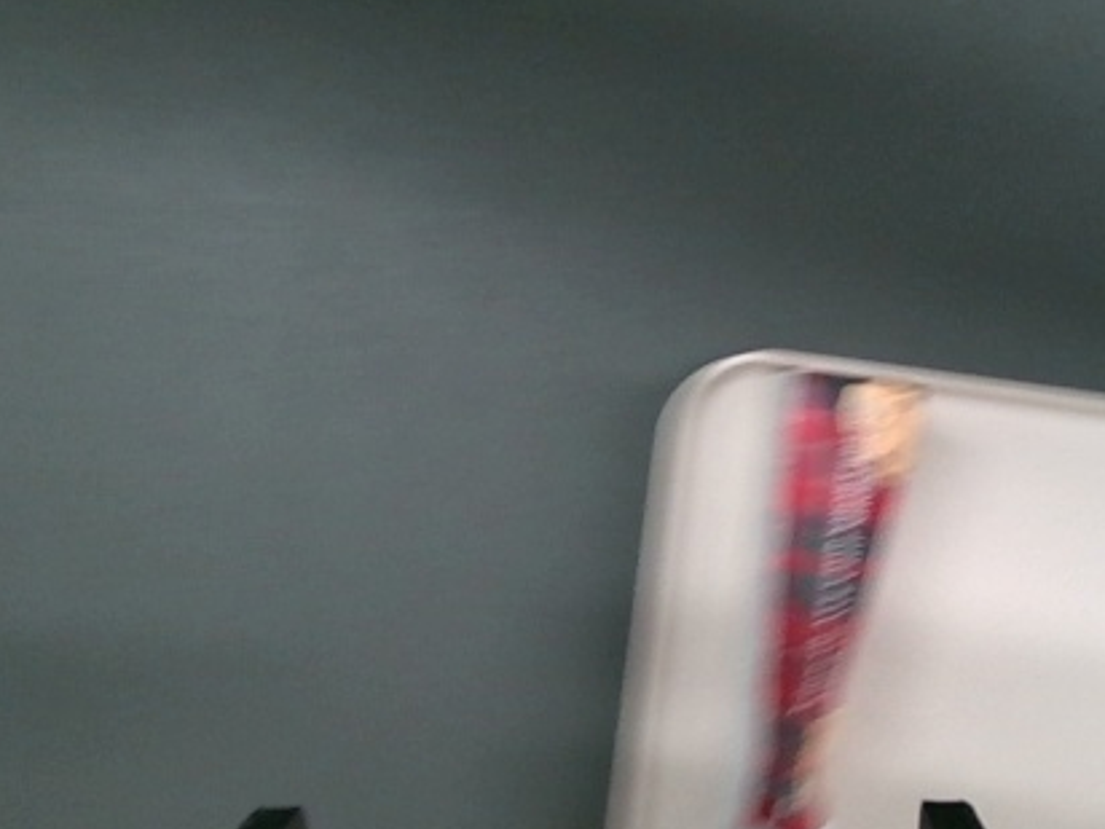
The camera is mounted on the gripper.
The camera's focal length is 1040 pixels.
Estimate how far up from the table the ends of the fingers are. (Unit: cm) 24.0
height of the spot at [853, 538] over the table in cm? 1.7
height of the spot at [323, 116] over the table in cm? 0.0
